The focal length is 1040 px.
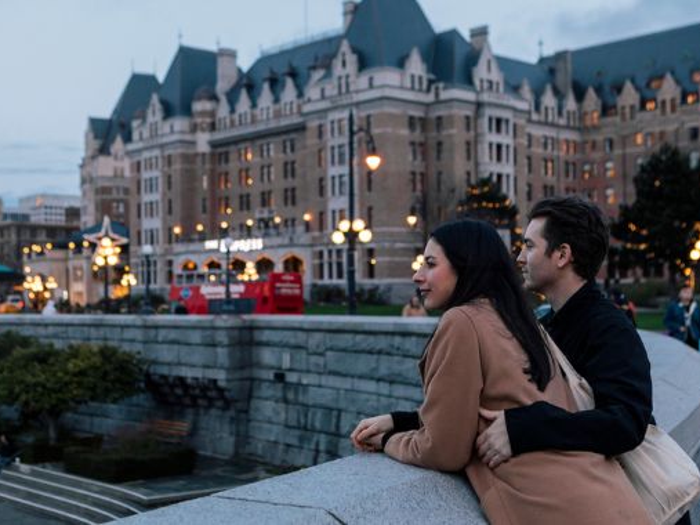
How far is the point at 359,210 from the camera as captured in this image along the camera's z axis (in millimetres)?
79141

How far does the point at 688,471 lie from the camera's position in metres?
3.77

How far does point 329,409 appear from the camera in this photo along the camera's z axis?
960 inches

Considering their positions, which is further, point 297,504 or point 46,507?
point 46,507

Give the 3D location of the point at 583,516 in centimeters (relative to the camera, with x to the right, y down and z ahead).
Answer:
(71, 78, 323)

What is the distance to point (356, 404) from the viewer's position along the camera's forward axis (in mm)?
23240

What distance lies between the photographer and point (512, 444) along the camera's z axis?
11.1ft

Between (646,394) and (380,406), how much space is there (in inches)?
741

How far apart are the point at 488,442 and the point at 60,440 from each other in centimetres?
2907

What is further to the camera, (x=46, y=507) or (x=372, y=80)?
(x=372, y=80)

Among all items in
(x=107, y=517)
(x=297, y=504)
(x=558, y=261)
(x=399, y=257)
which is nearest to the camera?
(x=297, y=504)

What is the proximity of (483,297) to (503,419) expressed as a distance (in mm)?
473

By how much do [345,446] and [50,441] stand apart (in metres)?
9.91

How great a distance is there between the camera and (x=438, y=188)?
3082 inches

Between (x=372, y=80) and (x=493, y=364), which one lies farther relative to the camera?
(x=372, y=80)

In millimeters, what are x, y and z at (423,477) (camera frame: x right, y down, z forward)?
(255, 748, 3650)

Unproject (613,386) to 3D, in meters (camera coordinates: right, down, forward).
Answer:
(0.93, 0.43, 3.71)

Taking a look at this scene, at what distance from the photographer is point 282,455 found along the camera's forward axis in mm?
26315

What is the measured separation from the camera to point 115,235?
43421 mm

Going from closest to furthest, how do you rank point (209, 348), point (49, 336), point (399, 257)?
point (209, 348)
point (49, 336)
point (399, 257)

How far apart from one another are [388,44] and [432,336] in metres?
78.2

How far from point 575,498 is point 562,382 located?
51cm

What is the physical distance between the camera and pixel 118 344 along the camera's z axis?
3089cm
